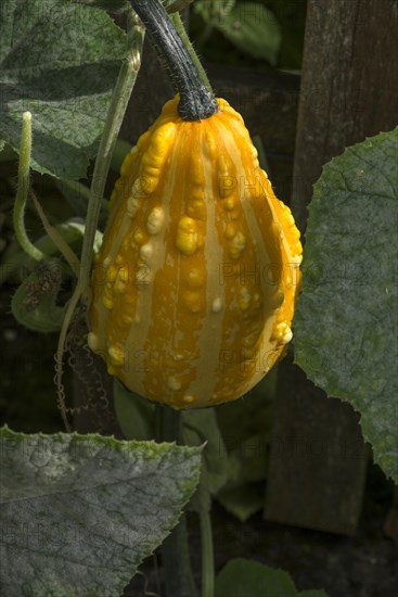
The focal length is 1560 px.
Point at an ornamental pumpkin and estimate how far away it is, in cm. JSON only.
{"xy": [194, 265], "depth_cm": 67.4}
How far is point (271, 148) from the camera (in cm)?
87.3
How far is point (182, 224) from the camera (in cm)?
66.4
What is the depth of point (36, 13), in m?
0.732
